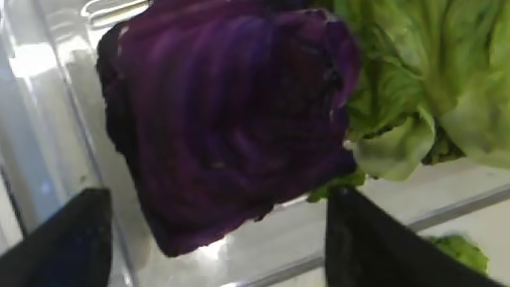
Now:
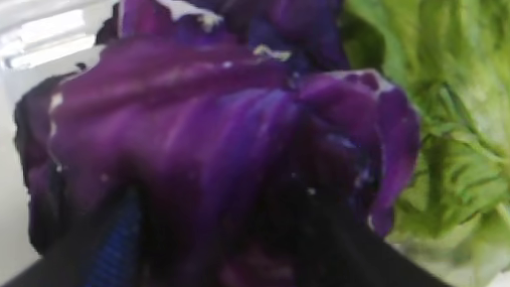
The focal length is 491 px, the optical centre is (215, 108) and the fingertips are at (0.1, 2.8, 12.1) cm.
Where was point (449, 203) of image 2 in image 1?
[382, 104]
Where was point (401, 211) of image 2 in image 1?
[353, 117]
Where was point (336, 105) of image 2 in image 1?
[300, 30]
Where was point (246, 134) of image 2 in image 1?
[242, 43]
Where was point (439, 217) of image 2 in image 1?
[376, 115]
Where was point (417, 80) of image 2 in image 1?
[361, 26]
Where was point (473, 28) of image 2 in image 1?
out of view
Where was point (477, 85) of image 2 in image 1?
[397, 24]
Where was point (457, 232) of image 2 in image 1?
[395, 131]
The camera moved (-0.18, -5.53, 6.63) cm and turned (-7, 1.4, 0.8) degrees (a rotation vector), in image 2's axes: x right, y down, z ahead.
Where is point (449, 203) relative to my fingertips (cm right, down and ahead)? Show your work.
In image 1: (382, 104)
Lens distortion: small
Without the rotation = (382, 104) rotated by (7, -1.4, -0.8) degrees = (370, 42)
Parallax in y = 42 - 203 = -161 px
Pixels from centre = 42 - 108 = -66 px
Depth = (focal length * move down - pixels from centre * move ahead) / parallax = (491 * (-5.53) - (-66) * 6.63) / (-161) = (-2715.23 - (-437.58)) / (-161) = -2277.65 / (-161) = 14.1 cm
Right of the camera = (x - centre x) * depth / focal length = (449 - 215) * 14.1 / 491 = 6.7 cm
Down from the camera = (y - centre y) * depth / focal length = (203 - 108) * 14.1 / 491 = 2.7 cm
Offset = (right, down, depth) - fingertips = (6.7, 2.7, 14.1) - (0.1, 2.8, 12.1) = (6.6, -0.1, 2.0) cm
Is that point where the fingertips would close? no
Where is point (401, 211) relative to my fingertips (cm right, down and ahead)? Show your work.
In image 1: (353, 117)
Lens distortion: small
Without the rotation = (353, 117) rotated by (7, -1.4, -0.8) degrees = (341, 55)
Parallax in y = 55 - 211 = -156 px
Pixels from centre = 55 - 108 = -53 px
Depth = (focal length * move down - pixels from centre * move ahead) / parallax = (491 * (-5.53) - (-53) * 6.63) / (-156) = (-2715.23 - (-351.39)) / (-156) = -2363.84 / (-156) = 15.2 cm
Right of the camera = (x - centre x) * depth / focal length = (401 - 215) * 15.2 / 491 = 5.8 cm
Down from the camera = (y - centre y) * depth / focal length = (211 - 108) * 15.2 / 491 = 3.2 cm
Offset = (right, down, depth) - fingertips = (5.8, 3.2, 15.2) - (0.1, 2.8, 12.1) = (5.7, 0.4, 3.1) cm
Is that point where the fingertips would close? no
